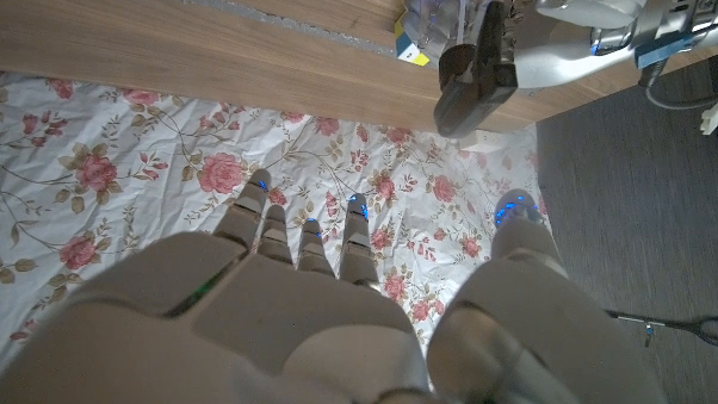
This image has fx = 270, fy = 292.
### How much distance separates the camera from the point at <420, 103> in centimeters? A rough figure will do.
64 centimeters.

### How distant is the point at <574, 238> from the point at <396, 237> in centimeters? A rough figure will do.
162 centimeters.

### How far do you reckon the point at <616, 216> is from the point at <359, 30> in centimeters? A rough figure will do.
188 centimeters.

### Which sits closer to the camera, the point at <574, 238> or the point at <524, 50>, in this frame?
The point at <524, 50>.

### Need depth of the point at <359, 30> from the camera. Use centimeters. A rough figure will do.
39 centimeters.

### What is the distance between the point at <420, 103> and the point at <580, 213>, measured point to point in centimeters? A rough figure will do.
163 centimeters.

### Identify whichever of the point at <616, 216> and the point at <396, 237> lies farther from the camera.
The point at <616, 216>.

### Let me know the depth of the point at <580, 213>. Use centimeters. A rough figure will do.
166 centimeters.

